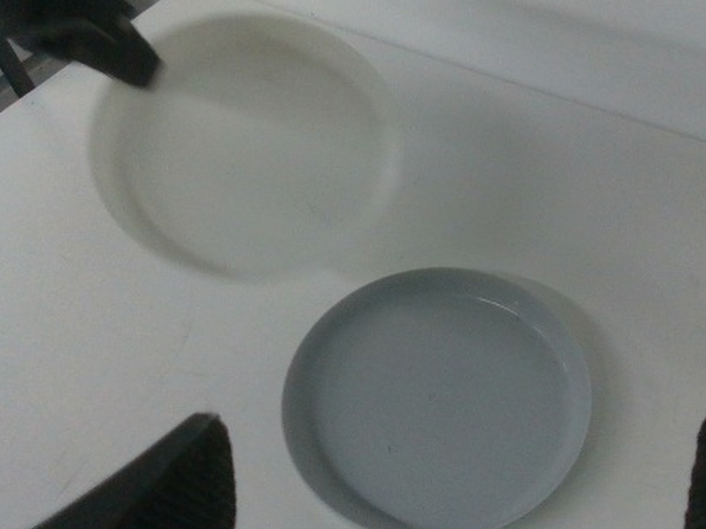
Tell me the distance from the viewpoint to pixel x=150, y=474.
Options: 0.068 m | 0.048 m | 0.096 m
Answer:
0.096 m
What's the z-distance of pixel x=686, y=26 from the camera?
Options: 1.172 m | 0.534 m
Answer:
0.534 m
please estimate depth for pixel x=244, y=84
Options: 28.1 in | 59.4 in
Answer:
28.1 in
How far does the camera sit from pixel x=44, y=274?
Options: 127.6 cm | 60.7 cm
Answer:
60.7 cm
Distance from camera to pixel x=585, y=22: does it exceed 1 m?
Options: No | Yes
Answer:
No
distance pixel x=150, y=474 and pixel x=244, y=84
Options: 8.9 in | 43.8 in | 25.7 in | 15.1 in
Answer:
25.7 in
